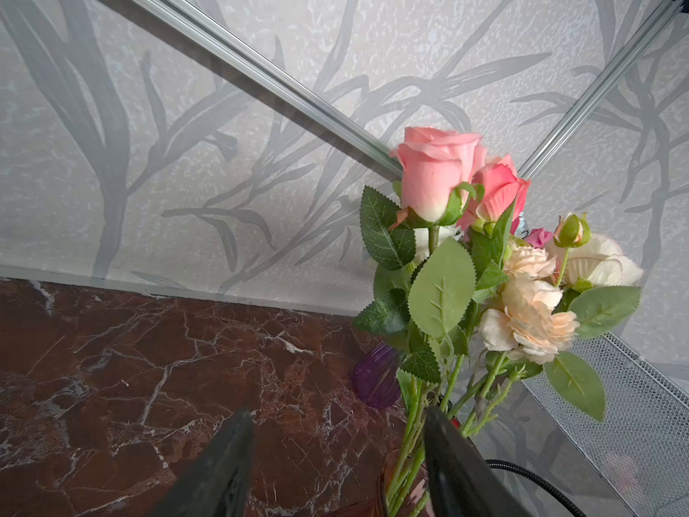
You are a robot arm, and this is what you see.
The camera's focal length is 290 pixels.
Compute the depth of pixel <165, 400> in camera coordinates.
approx. 38.4 centimetres

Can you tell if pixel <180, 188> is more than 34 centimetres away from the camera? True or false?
true

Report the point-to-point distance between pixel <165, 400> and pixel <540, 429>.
approx. 78.1 centimetres

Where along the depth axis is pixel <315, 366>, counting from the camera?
approx. 59.3 centimetres

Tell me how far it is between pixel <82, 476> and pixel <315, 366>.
approx. 36.9 centimetres

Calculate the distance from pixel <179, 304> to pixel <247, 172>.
approx. 25.0 centimetres

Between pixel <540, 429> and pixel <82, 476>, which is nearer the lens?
pixel <82, 476>

